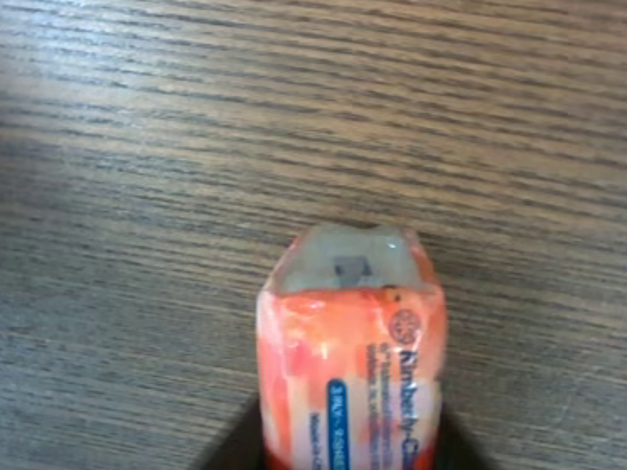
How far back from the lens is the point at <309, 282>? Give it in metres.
0.076 m.
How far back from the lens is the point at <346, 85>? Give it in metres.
0.115 m.
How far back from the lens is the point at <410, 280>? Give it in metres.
0.075 m.
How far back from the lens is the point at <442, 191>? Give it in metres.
0.116 m.
